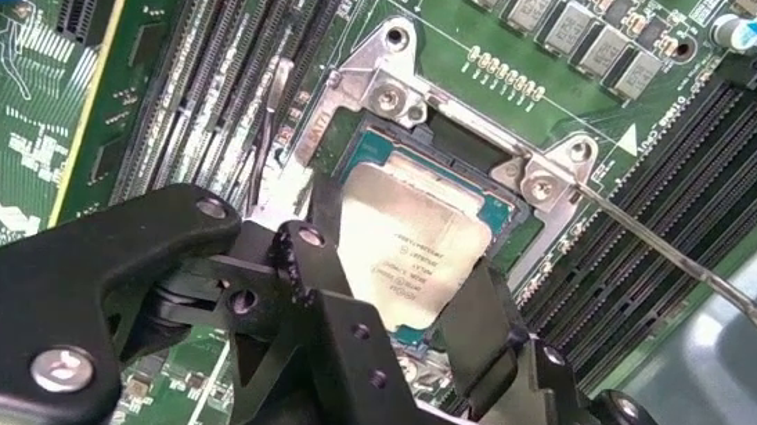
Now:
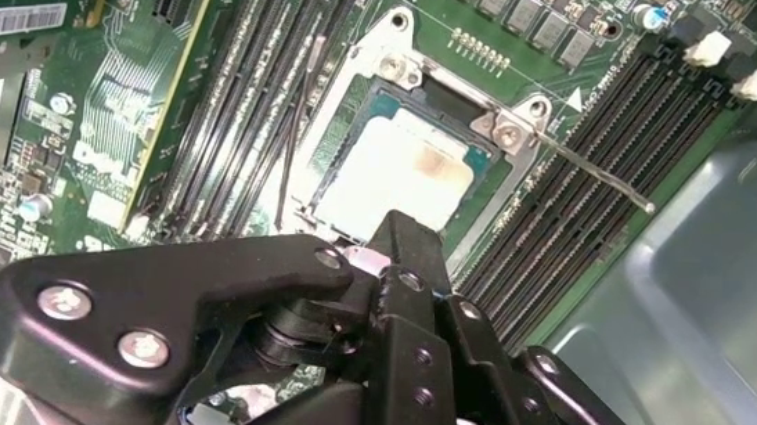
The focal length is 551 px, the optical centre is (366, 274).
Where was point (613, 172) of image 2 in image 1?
[675, 232]
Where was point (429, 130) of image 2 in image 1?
[434, 179]
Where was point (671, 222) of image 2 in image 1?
[746, 293]
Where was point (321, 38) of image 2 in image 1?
[287, 61]
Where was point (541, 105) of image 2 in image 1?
[584, 147]
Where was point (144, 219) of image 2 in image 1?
hidden
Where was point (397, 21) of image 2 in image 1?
[394, 37]
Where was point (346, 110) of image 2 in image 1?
[327, 153]
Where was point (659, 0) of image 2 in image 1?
[750, 9]
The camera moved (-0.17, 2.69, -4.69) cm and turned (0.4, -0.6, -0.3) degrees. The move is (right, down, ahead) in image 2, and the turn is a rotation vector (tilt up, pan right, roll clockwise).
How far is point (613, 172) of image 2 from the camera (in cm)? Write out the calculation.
In image 1: (675, 232)
Lens distortion: small
Corrected for the turn = (675, 232) rotated by (-0.4, 0.6, 0.3) degrees = (683, 237)
Shift in x = 683 - 613 = 70 px
Pixels from centre = 683 - 366 = 317 px
Depth = (focal length * move right - pixels from centre * move ahead) / shift = (551 * (-0.17) - 317 * (-4.69)) / 70 = (-93.67 - (-1486.73)) / 70 = 1393.06 / 70 = 19.9 cm
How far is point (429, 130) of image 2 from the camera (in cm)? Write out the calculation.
In image 1: (434, 179)
Lens distortion: small
Corrected for the turn = (434, 179) rotated by (-0.4, 0.6, 0.3) degrees = (440, 183)
Shift in y = 183 - 130 = 53 px
Pixels from centre = 183 - 274 = -91 px
Depth = (focal length * move down - pixels from centre * move ahead) / shift = (551 * 2.69 - (-91) * (-4.69)) / 53 = (1482.19 - 426.79) / 53 = 1055.4 / 53 = 19.9 cm
